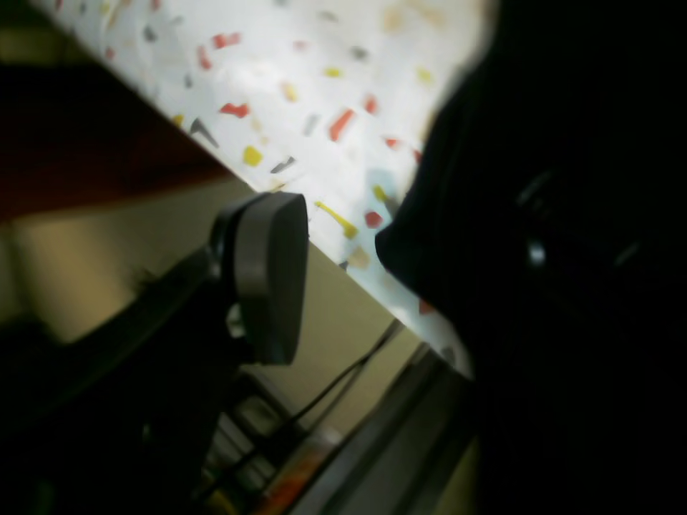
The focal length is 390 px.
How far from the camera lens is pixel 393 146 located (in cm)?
17.3

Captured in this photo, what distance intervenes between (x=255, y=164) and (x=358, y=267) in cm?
8.4

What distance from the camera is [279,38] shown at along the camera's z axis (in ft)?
0.618

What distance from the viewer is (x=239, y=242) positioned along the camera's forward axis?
8.7 cm

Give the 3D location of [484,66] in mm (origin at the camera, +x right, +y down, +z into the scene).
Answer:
(50, -67, 133)

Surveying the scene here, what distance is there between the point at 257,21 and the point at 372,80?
7.0 cm

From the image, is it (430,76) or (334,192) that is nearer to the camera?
(430,76)

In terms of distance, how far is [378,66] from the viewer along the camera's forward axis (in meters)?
0.163

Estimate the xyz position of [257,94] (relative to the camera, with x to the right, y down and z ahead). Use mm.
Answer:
(-44, -84, 209)

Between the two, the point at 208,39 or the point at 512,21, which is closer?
the point at 512,21

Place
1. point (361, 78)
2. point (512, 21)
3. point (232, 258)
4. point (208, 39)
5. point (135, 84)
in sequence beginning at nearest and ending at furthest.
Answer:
point (232, 258) < point (512, 21) < point (361, 78) < point (208, 39) < point (135, 84)

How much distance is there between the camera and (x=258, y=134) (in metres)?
0.220

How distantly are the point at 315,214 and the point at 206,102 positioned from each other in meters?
0.093

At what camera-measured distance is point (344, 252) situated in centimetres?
21.2

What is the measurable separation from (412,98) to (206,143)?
14.1 cm

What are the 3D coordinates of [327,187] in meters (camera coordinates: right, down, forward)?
(-0.008, -0.036, 0.205)

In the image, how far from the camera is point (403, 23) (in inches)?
6.00

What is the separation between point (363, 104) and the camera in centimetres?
17.4

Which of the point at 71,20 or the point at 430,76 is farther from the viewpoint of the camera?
the point at 71,20

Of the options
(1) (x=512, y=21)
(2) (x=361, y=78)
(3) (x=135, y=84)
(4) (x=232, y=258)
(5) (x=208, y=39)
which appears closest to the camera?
(4) (x=232, y=258)

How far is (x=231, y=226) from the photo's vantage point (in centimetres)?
8.9

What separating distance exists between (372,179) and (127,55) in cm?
18.6
